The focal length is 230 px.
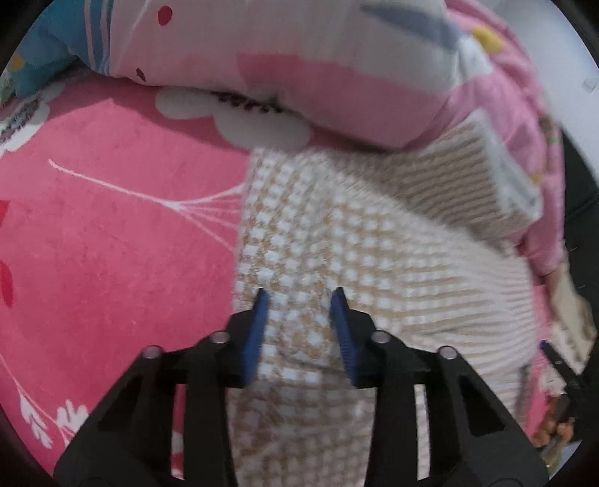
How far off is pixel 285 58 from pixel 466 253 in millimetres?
267

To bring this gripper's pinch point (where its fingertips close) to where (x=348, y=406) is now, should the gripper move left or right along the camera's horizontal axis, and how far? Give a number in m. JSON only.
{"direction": "right", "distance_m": 0.027}

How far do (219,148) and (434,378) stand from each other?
0.713 ft

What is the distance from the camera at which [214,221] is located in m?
0.151

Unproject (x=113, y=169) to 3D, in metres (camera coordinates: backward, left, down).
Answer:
(-0.139, 0.158, -0.058)

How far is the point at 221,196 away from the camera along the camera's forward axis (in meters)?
0.163

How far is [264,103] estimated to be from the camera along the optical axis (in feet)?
0.711

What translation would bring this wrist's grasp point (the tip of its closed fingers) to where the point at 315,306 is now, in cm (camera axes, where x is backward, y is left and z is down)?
(0.8, -0.8, 0.3)

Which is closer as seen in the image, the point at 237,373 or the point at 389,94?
the point at 237,373

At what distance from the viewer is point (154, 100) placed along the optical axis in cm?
18.7

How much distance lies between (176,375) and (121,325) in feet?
0.212

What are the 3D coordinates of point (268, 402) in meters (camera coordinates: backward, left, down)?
(-0.091, 0.016, 0.080)

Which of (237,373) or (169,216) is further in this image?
(169,216)

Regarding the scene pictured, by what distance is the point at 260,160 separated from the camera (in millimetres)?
147

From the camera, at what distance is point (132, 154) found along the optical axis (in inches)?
6.01

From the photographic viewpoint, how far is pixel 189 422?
40mm

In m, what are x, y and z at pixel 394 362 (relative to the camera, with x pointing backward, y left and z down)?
(-0.064, -0.031, 0.041)

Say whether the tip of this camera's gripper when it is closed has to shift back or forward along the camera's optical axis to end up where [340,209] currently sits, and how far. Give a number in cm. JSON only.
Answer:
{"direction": "forward", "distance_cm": 3.7}

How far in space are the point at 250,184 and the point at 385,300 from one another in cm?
11.9

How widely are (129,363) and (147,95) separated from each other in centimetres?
27.0

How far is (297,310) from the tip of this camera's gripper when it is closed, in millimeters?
13

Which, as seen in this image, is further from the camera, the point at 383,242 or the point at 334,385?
the point at 383,242

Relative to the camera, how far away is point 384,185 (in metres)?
0.205

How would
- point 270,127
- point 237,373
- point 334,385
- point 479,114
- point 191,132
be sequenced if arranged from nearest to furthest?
point 237,373
point 334,385
point 479,114
point 191,132
point 270,127

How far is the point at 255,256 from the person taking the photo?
0.400ft

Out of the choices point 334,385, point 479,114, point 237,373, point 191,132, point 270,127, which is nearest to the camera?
point 237,373
